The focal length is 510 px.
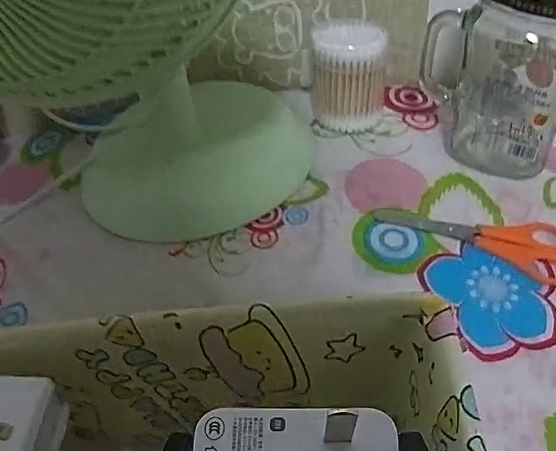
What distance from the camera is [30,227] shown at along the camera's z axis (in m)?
0.358

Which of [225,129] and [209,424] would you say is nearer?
[209,424]

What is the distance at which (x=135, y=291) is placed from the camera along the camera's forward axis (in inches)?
11.89

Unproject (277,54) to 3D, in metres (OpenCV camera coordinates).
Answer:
(-0.002, -0.153, 0.438)

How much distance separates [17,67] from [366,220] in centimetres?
22.5

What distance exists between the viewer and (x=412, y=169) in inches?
14.20

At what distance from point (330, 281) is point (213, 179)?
0.357 ft

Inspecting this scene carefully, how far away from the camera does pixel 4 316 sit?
299 millimetres

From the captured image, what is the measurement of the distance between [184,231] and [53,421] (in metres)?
0.197

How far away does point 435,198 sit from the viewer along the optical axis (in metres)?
0.339

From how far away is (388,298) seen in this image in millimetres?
161

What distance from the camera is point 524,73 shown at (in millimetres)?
291

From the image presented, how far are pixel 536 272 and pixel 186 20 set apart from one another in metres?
0.242

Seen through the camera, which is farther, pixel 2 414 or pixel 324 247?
pixel 324 247

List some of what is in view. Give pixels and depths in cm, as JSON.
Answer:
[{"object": "cotton-swab tub", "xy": [350, 77], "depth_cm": 36.6}]

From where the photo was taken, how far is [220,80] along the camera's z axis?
0.453 m

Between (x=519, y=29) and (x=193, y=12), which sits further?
(x=519, y=29)

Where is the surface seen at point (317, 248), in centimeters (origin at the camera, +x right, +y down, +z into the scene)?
(2.4, 1.4, 31.3)
